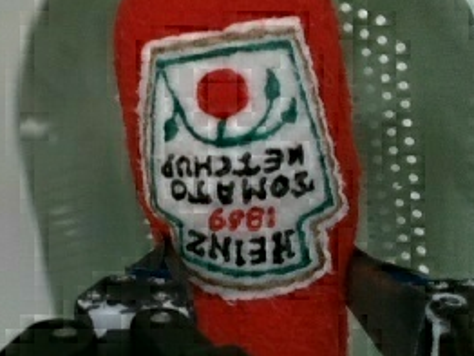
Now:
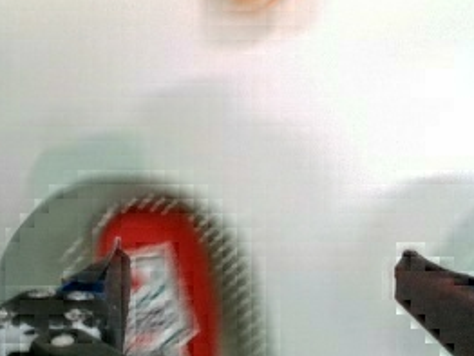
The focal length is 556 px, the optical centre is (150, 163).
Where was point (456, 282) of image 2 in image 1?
on the gripper
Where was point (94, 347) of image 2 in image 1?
on the gripper
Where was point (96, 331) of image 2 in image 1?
on the gripper
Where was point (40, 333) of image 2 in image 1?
on the gripper
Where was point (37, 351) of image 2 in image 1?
on the gripper
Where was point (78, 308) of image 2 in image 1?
on the gripper
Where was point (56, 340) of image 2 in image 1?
on the gripper
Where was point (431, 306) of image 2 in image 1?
on the gripper
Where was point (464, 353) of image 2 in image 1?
on the gripper
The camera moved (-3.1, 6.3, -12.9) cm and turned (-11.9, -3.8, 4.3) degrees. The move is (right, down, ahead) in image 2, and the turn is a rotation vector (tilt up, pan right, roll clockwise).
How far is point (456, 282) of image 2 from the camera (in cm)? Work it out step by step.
Match in image 1: it moves with the camera, so can't triangulate
Depth by eye ≈ 14.0 cm
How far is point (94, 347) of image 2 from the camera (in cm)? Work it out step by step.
Match in image 1: it moves with the camera, so can't triangulate
Depth by eye ≈ 10.0 cm
